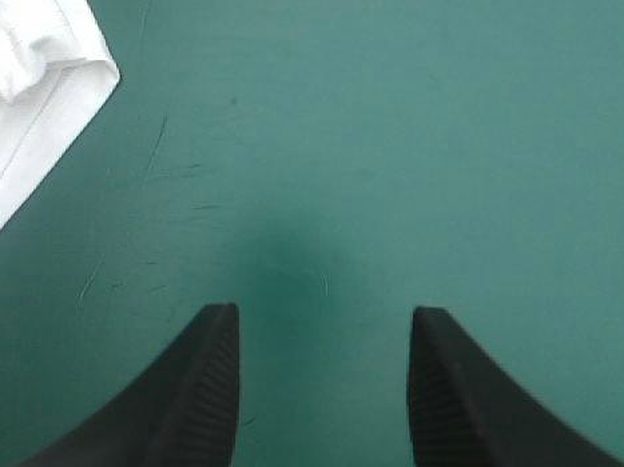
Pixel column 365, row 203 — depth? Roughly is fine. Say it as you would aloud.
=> Thirteen inches.
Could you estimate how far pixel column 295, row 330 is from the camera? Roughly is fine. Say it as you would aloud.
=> Thirteen inches.
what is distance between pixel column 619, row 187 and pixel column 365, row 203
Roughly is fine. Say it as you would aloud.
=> Five inches.
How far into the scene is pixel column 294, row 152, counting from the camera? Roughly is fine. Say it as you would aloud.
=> Thirteen inches.
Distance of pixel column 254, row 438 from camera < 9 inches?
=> No.
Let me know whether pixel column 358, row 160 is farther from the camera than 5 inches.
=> Yes.
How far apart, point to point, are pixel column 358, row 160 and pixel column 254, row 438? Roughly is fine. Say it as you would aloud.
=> Six inches.
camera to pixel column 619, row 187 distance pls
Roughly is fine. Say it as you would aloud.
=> Thirteen inches.
